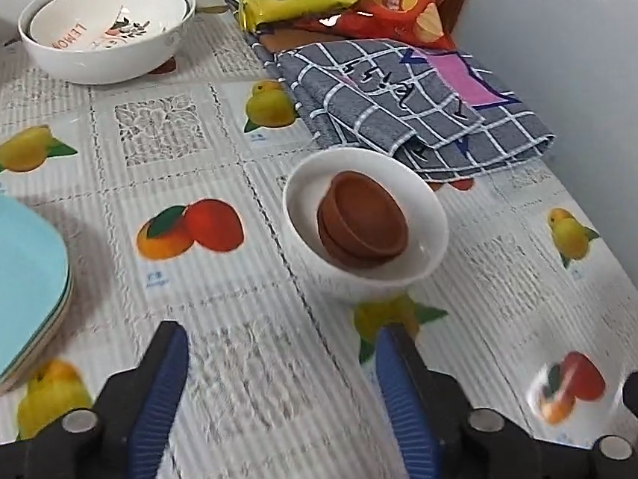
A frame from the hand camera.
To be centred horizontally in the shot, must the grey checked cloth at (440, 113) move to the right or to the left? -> Left
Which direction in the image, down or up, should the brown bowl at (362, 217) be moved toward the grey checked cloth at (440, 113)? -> Up
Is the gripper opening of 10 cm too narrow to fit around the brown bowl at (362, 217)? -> No
